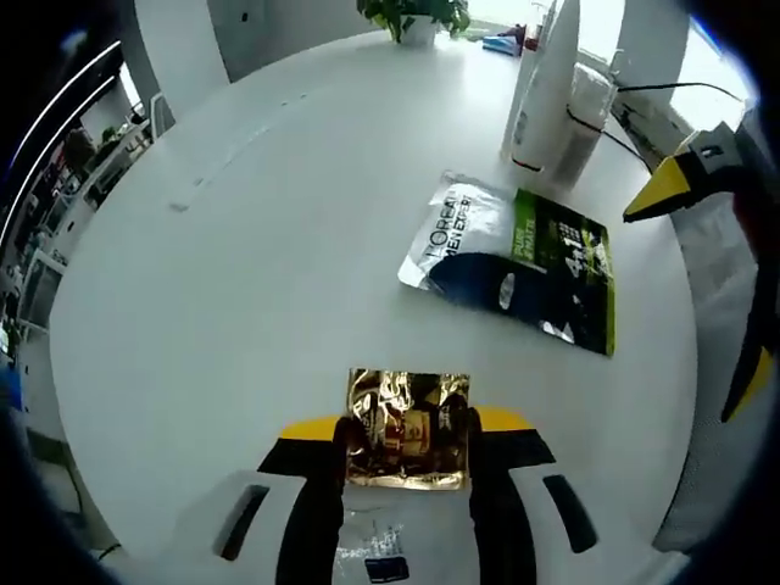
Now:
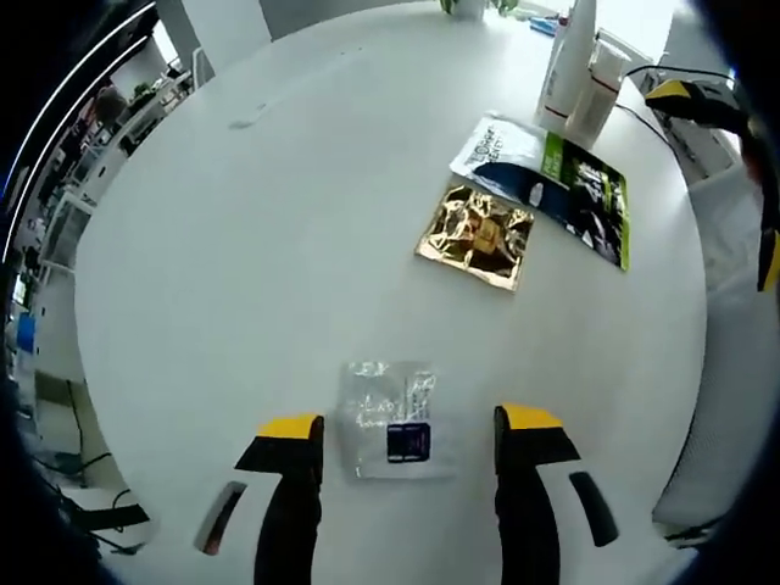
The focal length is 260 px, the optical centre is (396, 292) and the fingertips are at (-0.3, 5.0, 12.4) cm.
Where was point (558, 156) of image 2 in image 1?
[531, 225]
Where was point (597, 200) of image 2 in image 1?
[579, 274]
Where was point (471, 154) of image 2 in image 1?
[425, 247]
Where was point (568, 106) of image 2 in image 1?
[542, 157]
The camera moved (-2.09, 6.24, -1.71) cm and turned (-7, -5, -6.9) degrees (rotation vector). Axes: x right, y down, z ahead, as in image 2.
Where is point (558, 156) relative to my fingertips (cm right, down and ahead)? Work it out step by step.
Match in image 1: (531, 225)
Lens distortion: too large to triangulate
Depth by eye: about 17.2 cm
Right of the camera: about 14.3 cm
Down from the camera: about -12.0 cm
Offset = (right, down, depth) - fingertips = (14.3, -12.0, 17.2) - (-0.3, 5.0, 12.4) = (14.6, -17.0, 4.8) cm
Between the fingers? no
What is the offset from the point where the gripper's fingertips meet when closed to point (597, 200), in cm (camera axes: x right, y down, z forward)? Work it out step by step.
Match in image 1: (579, 274)
Lens distortion: too large to triangulate
Depth by eye: about 15.6 cm
Right of the camera: about 16.7 cm
Down from the camera: about -7.6 cm
Offset = (right, down, depth) - fingertips = (16.7, -7.6, 15.6) - (-0.3, 5.0, 12.4) = (17.0, -12.6, 3.2) cm
Between the fingers? no
